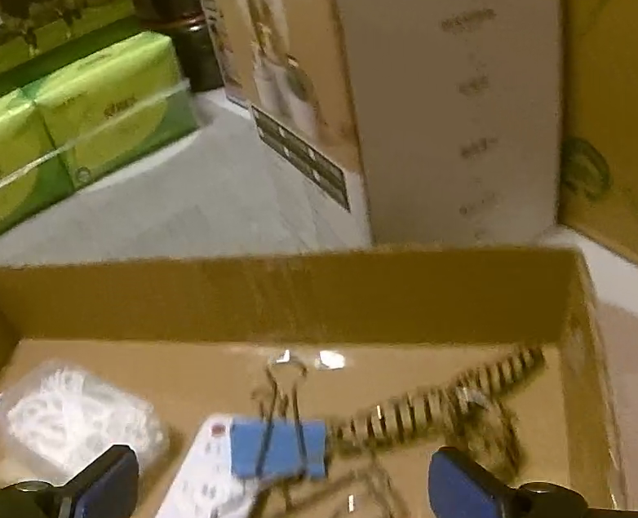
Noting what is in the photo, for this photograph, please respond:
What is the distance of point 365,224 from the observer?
28.8 centimetres

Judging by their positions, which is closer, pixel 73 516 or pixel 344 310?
pixel 73 516

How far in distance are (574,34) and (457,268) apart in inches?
5.69

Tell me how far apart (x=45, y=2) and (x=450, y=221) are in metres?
0.406

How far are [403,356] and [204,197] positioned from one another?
0.226 metres

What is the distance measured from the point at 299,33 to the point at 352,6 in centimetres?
3.4

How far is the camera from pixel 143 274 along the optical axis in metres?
0.305

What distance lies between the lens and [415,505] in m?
0.240

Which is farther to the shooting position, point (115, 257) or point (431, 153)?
point (115, 257)

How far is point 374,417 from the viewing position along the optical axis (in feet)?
0.909

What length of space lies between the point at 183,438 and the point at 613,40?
29.2 centimetres

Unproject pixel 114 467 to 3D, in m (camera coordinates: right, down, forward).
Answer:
(-0.039, 0.040, 0.108)

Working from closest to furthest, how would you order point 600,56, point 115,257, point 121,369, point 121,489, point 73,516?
1. point 73,516
2. point 121,489
3. point 600,56
4. point 121,369
5. point 115,257

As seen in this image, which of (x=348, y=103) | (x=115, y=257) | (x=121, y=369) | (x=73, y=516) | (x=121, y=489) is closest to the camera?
(x=73, y=516)

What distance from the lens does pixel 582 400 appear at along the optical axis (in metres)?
0.228

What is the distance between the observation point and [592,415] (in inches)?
8.09

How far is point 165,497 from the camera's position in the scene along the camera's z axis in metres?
0.258

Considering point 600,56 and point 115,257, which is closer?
point 600,56

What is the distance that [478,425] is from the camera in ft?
0.863

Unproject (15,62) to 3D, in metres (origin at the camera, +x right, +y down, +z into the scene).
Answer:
(-0.269, -0.182, 0.481)

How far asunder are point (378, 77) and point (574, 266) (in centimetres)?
11.5

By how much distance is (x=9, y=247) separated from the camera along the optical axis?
46.4 cm

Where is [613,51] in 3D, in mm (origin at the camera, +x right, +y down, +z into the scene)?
(149, -107, 272)
